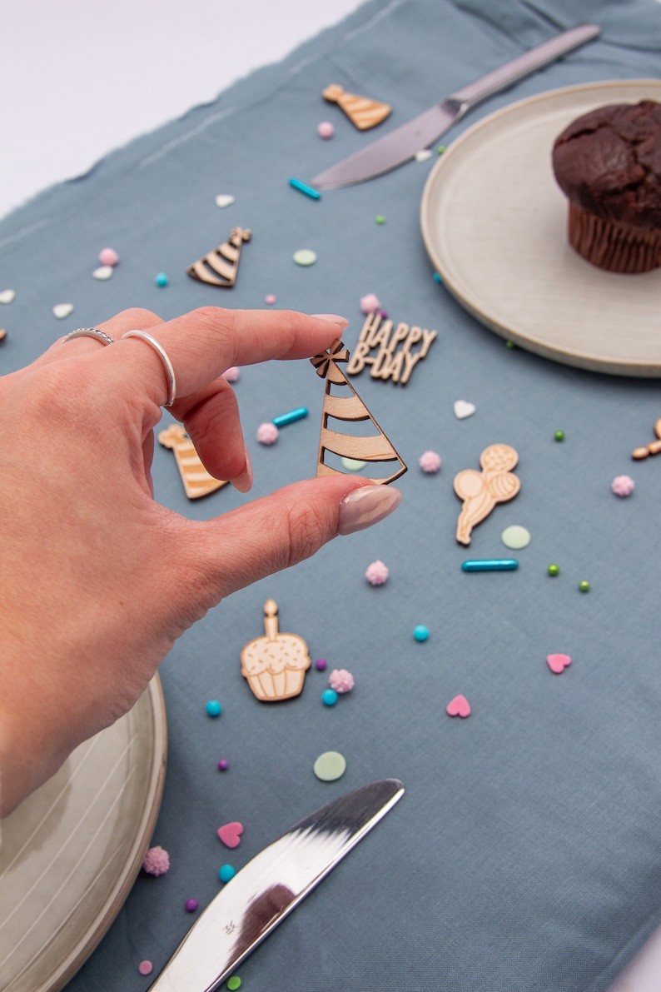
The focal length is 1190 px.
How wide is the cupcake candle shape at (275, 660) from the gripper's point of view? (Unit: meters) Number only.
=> 0.023
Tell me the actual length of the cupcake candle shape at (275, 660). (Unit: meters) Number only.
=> 0.034
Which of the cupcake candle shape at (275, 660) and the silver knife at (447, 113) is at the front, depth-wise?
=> cupcake candle shape
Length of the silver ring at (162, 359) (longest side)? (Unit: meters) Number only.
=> 0.021
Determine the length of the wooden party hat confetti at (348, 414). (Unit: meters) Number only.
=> 0.042
